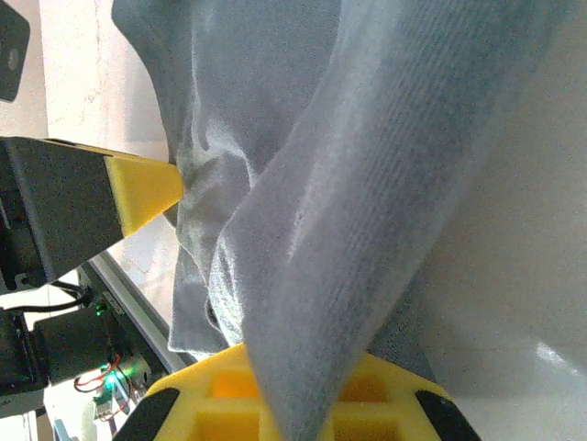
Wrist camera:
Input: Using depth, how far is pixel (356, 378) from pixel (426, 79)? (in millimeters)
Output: I'd say 60 millimeters.
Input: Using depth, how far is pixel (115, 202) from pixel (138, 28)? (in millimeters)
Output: I'd say 107 millimeters.
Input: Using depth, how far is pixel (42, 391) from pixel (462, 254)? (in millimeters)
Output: I'd say 350 millimeters.
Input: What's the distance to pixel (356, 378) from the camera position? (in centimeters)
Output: Its depth is about 7.2 centimeters.
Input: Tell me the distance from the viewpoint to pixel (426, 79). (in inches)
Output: About 2.7 inches.
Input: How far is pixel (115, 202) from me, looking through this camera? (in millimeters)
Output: About 151 millimeters from the camera.
